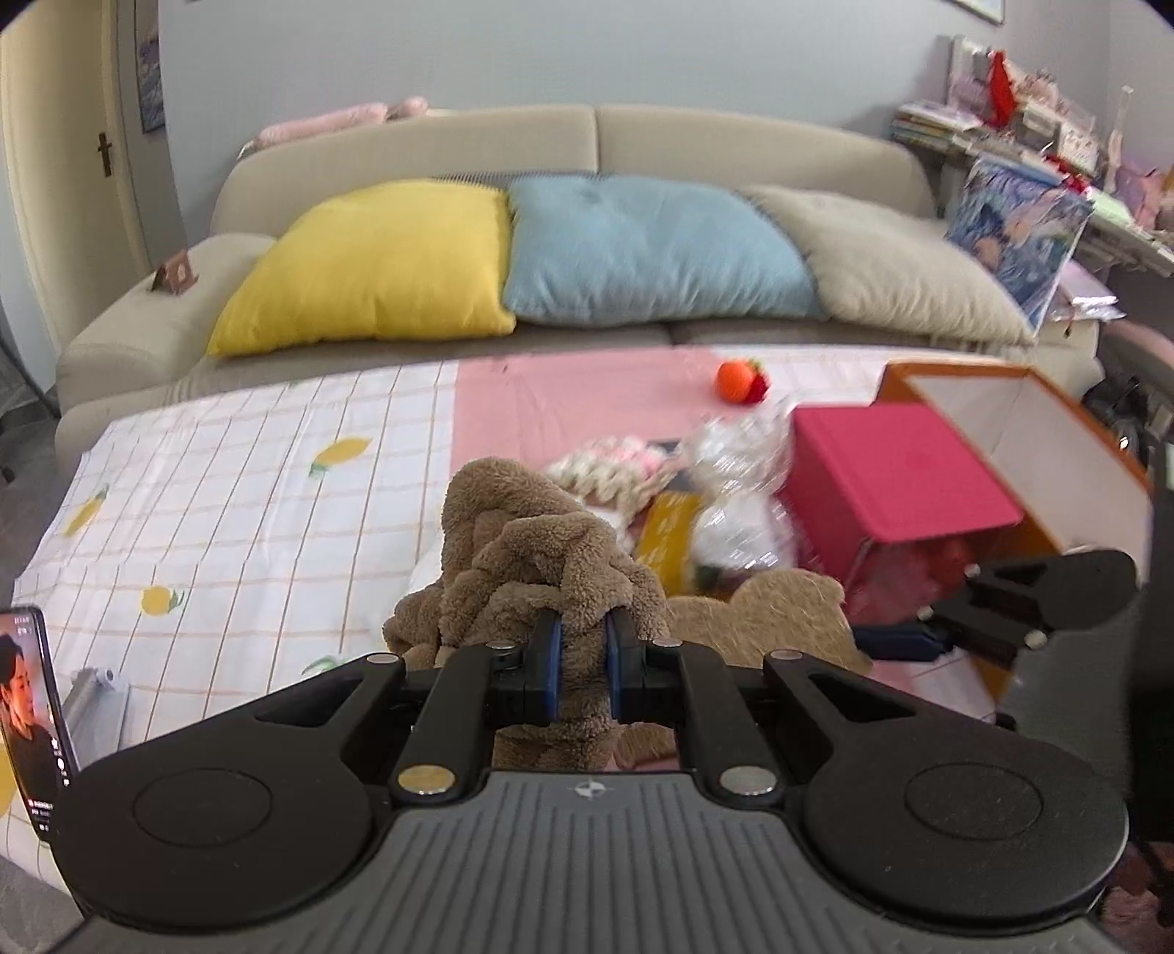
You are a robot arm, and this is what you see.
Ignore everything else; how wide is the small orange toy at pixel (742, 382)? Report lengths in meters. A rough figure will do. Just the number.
0.05

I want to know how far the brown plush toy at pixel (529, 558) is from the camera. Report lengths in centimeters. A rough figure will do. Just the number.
16

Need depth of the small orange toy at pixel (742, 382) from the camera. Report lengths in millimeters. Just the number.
513

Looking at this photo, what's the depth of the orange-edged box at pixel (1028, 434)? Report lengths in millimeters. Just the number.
417

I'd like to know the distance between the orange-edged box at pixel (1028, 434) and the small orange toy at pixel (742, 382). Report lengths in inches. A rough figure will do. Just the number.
12

